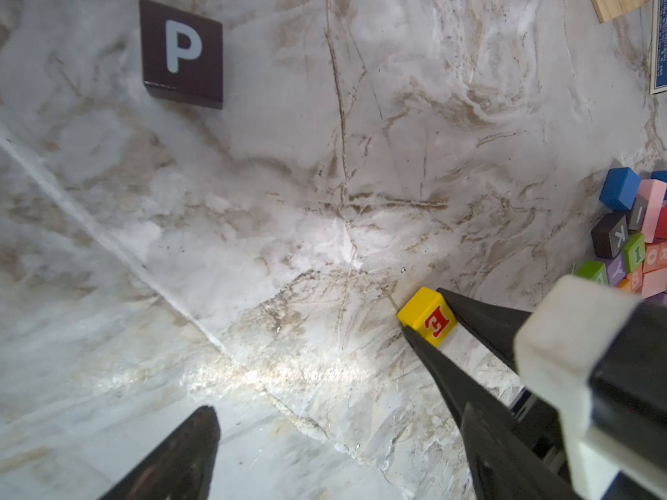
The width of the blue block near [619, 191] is 1.2 in.
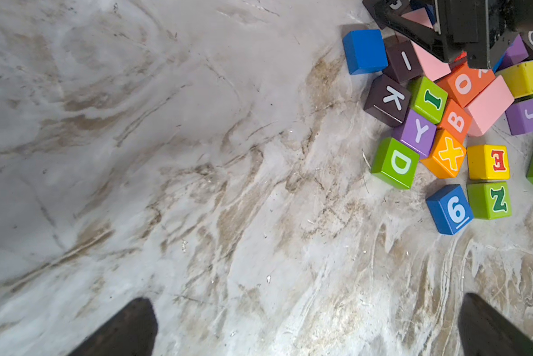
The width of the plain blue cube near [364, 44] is 1.3 in.
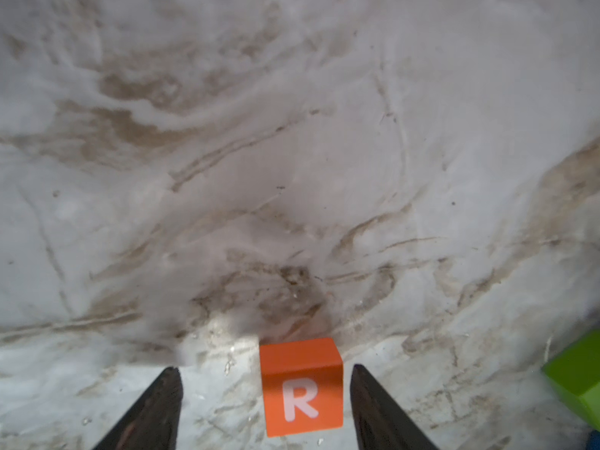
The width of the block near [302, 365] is 1.1 in.
